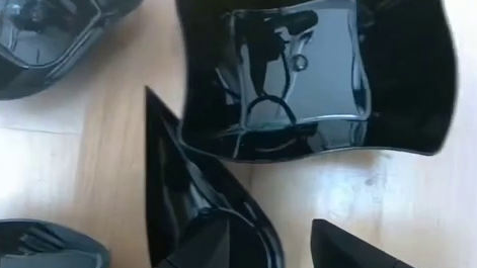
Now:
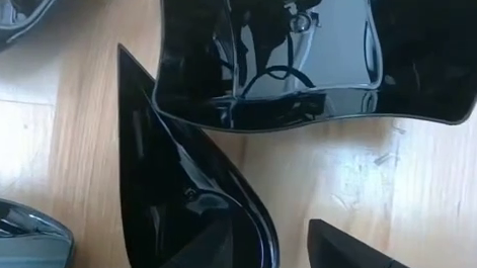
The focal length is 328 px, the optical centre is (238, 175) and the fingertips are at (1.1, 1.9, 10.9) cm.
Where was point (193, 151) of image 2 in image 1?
[210, 179]
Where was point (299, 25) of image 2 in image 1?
[298, 64]
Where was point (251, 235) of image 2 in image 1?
[260, 249]
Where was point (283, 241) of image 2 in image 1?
[287, 252]
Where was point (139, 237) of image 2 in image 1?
[160, 253]
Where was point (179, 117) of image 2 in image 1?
[199, 149]
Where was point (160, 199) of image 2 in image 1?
[181, 219]
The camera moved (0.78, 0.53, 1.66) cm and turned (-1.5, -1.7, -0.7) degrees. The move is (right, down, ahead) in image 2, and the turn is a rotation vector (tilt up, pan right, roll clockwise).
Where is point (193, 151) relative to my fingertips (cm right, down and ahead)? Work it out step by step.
Same point in image 1: (210, 179)
Lens distortion: small
With the camera's turn undone = (210, 179) rotated by (1.5, 1.7, 0.7) degrees = (220, 170)
Parallax in x = 220 - 193 = 27 px
Pixels from centre = 220 - 238 = -18 px
Depth = (focal length * move right - pixels from centre * move ahead) / parallax = (328 * 0.78 - (-18) * 1.66) / 27 = (255.84 - (-29.88)) / 27 = 285.72 / 27 = 10.6 cm
Right of the camera = (x - centre x) * depth / focal length = (193 - 238) * 10.6 / 328 = -1.5 cm
Down from the camera = (y - centre y) * depth / focal length = (151 - 175) * 10.6 / 328 = -0.8 cm
From the fingertips = (right, down, depth) - fingertips = (-1.5, -0.8, 10.6) - (1.1, 1.9, 10.9) = (-2.6, -2.7, -0.3) cm
Between the fingers? no
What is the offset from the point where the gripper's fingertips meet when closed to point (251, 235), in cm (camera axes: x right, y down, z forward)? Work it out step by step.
Same point in image 1: (260, 249)
Lens distortion: small
With the camera's turn undone = (260, 249) rotated by (1.5, 1.7, 0.7) degrees = (269, 241)
Parallax in x = 269 - 251 = 18 px
Pixels from centre = 269 - 238 = 31 px
Depth = (focal length * move right - pixels from centre * move ahead) / parallax = (328 * 0.78 - 31 * 1.66) / 18 = (255.84 - 51.46) / 18 = 204.38 / 18 = 11.4 cm
Right of the camera = (x - centre x) * depth / focal length = (251 - 238) * 11.4 / 328 = 0.5 cm
Down from the camera = (y - centre y) * depth / focal length = (235 - 175) * 11.4 / 328 = 2.1 cm
From the fingertips = (right, down, depth) - fingertips = (0.5, 2.1, 11.4) - (1.1, 1.9, 10.9) = (-0.6, 0.2, 0.5) cm
Between the fingers? yes
